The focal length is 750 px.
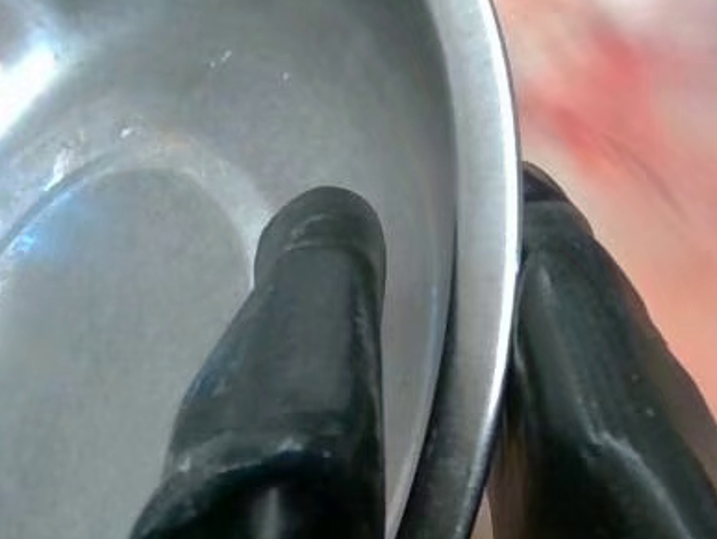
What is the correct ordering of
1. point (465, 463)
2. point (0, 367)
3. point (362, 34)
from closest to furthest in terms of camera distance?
point (465, 463) < point (362, 34) < point (0, 367)

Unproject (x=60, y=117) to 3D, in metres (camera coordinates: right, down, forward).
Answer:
(-0.067, -0.034, 0.174)

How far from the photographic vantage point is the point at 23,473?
0.140m

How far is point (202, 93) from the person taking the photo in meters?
0.150

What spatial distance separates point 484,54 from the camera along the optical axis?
0.076 metres

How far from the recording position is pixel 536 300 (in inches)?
2.51

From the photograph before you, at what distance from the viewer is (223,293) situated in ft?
0.430

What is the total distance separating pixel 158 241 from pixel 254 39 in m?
0.042

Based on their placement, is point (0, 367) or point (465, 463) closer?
point (465, 463)

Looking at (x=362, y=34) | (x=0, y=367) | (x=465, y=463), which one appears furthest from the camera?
(x=0, y=367)

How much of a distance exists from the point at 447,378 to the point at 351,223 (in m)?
0.021

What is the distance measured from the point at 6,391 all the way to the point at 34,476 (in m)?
0.023

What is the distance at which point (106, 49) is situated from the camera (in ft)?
0.555

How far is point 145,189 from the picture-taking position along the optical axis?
0.506 feet

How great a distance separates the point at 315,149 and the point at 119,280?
50mm

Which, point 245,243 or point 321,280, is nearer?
point 321,280

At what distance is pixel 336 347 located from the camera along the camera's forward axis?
6.0 centimetres

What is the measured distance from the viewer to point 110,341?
142 millimetres

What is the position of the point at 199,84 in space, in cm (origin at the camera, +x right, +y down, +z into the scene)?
(-3.1, -3.6, 15.1)

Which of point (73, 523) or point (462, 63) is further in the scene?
point (73, 523)

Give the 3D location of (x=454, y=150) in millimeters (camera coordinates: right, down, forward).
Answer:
(10, -12, 74)

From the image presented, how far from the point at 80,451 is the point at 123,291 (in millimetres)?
31

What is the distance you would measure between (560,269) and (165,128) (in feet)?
0.360
